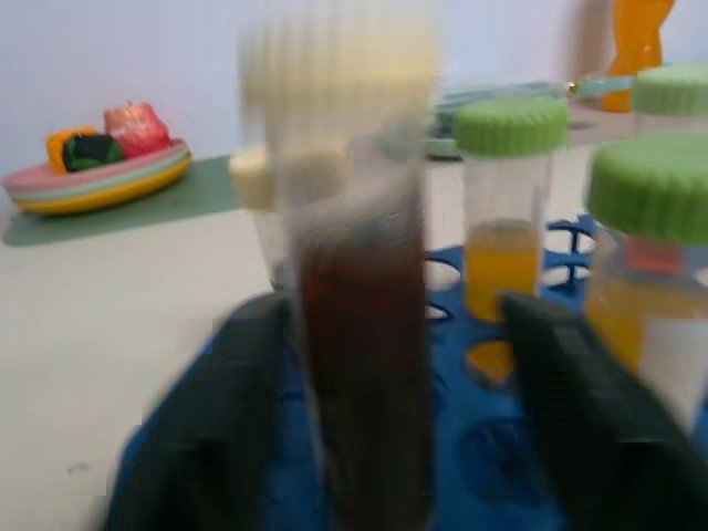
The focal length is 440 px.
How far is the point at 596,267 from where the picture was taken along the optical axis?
0.281ft

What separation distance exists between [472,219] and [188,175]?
18.54 inches

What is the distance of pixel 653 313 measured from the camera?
0.08 meters

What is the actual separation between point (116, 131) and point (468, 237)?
491 mm

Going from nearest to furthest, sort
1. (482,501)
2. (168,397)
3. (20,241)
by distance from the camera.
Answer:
(168,397), (482,501), (20,241)

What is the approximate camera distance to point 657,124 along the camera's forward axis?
0.14 m

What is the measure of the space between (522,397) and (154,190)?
1.601 feet

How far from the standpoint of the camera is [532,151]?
0.13 meters

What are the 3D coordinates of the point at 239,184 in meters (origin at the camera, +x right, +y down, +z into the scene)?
(-0.028, -0.020, 0.107)

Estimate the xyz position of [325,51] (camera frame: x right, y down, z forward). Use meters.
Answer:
(-0.005, -0.037, 0.074)

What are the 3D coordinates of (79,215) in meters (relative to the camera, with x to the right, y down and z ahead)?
(-0.299, -0.057, 0.470)

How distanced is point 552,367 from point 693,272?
1.18 inches

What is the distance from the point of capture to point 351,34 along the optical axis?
2.86 inches

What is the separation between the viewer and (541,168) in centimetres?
13.1

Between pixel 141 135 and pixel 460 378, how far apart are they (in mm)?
499

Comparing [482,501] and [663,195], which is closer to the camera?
[663,195]

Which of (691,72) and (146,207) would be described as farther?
(146,207)

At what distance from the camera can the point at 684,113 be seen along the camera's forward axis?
0.14m

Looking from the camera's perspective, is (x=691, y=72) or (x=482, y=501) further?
(x=691, y=72)

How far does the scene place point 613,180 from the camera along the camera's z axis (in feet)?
0.26

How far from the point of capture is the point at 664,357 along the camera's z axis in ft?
0.27

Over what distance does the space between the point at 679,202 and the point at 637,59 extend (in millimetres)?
592

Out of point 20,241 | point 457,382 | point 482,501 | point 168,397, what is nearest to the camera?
point 168,397
